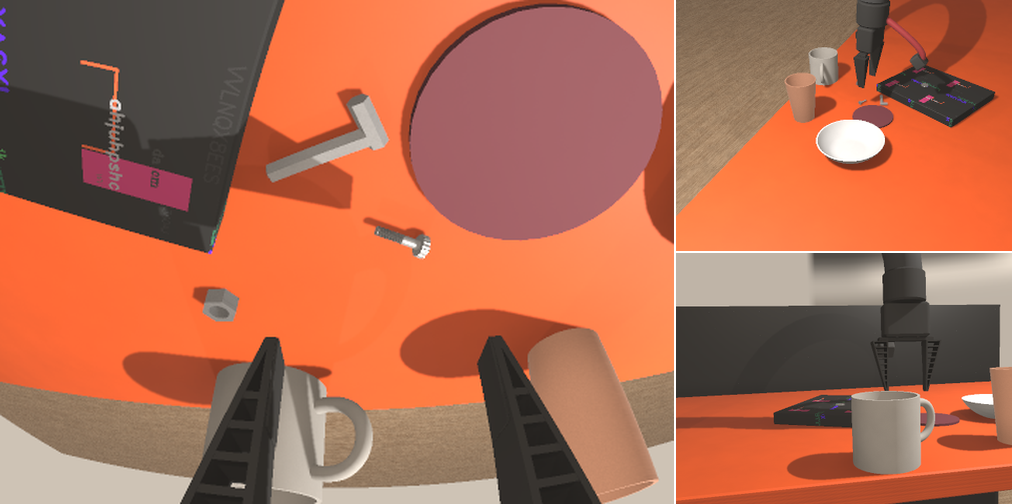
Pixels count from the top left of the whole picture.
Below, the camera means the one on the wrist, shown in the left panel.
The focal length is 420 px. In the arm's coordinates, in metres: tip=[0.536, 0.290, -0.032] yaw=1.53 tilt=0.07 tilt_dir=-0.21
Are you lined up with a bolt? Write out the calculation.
Bolt: pixel (415, 243)
Going straight down, the gripper lands at: (379, 218)
Gap right in the picture ≈ 0.015 m
Gap up in the picture ≈ -0.007 m
Picture right, in the arm's axes = (cos(yaw), sin(yaw)) = (cos(1.53), sin(1.53)) = (0.041, 0.999)
Picture up, in the arm's axes = (-sin(yaw), cos(yaw)) = (-0.999, 0.041)
Move = gap right × picture right + gap up × picture up = 0.015 × (0.041, 0.999) + (-0.007) × (-0.999, 0.041) = (0.008, 0.015) m
New position = tip + move = (0.536, 0.290) + (0.008, 0.015) = (0.544, 0.305) m
Distance to move = √(0.008² + 0.015²) = 0.017 m
Lined up (within 0.02 m)? 0.017 < 0.02, so yes
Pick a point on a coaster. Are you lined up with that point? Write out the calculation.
Coaster: pixel (535, 123)
Going straight down, the gripper lands at: (379, 218)
Gap right in the picture ≈ 0.050 m
Gap up in the picture ≈ 0.048 m
Picture right, in the arm's axes = (cos(yaw), sin(yaw)) = (cos(1.53), sin(1.53)) = (0.041, 0.999)
Picture up, in the arm's axes = (-sin(yaw), cos(yaw)) = (-0.999, 0.041)
Move = gap right × picture right + gap up × picture up = 0.050 × (0.041, 0.999) + 0.048 × (-0.999, 0.041) = (-0.046, 0.052) m
New position = tip + move = (0.536, 0.290) + (-0.046, 0.052) = (0.490, 0.342) m
Distance to move = √((-0.046)² + 0.052²) = 0.069 m
Lined up (within 0.02 m)? 0.069 ≥ 0.02, so no
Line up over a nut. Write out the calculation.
Nut: pixel (224, 301)
Going straight down, the gripper lands at: (379, 218)
Gap right in the picture ≈ -0.070 m
Gap up in the picture ≈ -0.047 m
Picture right, in the arm's axes = (cos(yaw), sin(yaw)) = (cos(1.53), sin(1.53)) = (0.041, 0.999)
Picture up, in the arm's axes = (-sin(yaw), cos(yaw)) = (-0.999, 0.041)
Move = gap right × picture right + gap up × picture up = -0.070 × (0.041, 0.999) + (-0.047) × (-0.999, 0.041) = (0.044, -0.072) m
New position = tip + move = (0.536, 0.290) + (0.044, -0.072) = (0.580, 0.218) m
Distance to move = √(0.044² + (-0.072)²) = 0.084 m
Lined up before moving (within 0.02 m)? 0.084 ≥ 0.02, so no
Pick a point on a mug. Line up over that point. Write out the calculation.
Mug: pixel (298, 434)
Going straight down, the gripper lands at: (379, 218)
Gap right in the picture ≈ -0.040 m
Gap up in the picture ≈ -0.130 m
Picture right, in the arm's axes = (cos(yaw), sin(yaw)) = (cos(1.53), sin(1.53)) = (0.041, 0.999)
Picture up, in the arm's axes = (-sin(yaw), cos(yaw)) = (-0.999, 0.041)
Move = gap right × picture right + gap up × picture up = -0.040 × (0.041, 0.999) + (-0.130) × (-0.999, 0.041) = (0.128, -0.045) m
New position = tip + move = (0.536, 0.290) + (0.128, -0.045) = (0.664, 0.245) m
Distance to move = √(0.128² + (-0.045)²) = 0.136 m
Lined up before moving (within 0.02 m)? 0.136 ≥ 0.02, so no
